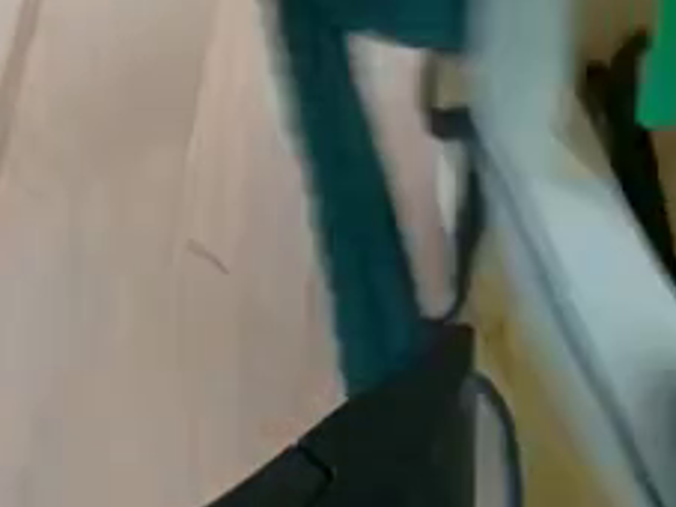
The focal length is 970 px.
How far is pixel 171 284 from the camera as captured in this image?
0.828 feet

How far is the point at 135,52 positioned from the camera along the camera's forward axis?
278 mm

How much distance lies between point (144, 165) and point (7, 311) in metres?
0.049

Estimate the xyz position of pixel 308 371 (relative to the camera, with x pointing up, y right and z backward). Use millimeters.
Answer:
(-29, -6, -244)

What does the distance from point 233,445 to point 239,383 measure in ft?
0.049

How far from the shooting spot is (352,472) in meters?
0.071

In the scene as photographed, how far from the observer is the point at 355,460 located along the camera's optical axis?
0.074 meters

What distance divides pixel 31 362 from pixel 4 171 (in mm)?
52

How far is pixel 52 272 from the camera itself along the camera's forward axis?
25.4cm

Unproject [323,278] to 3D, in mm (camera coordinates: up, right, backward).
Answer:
(-6, -3, -254)

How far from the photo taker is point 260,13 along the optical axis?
0.932 ft

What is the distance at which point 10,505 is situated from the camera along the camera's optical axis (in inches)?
9.15

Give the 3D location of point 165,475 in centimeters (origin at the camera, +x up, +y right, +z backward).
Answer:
(-5.1, -3.8, -23.4)

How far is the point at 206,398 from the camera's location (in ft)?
0.792

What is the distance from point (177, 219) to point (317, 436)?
7.31 inches

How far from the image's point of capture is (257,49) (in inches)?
11.01
